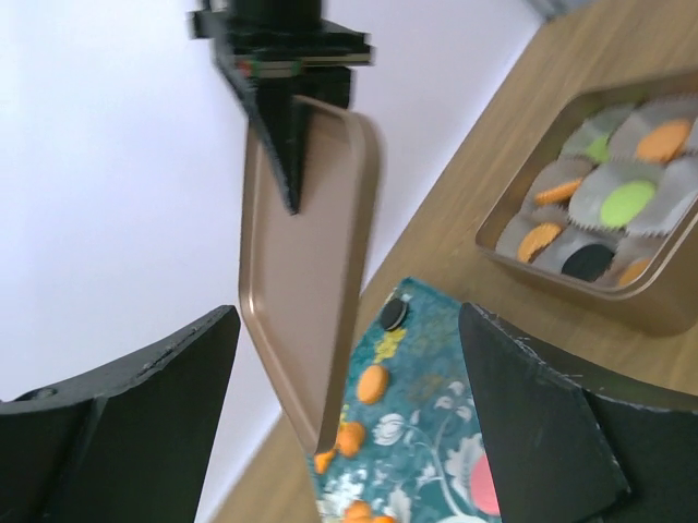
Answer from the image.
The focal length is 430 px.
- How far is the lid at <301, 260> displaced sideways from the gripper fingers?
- For the lid at <301, 260>: 3.0 centimeters to the left.
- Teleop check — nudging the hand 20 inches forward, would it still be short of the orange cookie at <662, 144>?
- no
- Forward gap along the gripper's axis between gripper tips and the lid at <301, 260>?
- I'd say 9.1 centimeters.
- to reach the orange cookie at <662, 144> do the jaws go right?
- yes
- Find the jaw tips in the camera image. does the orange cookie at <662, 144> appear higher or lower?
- The orange cookie at <662, 144> is higher in the camera image.
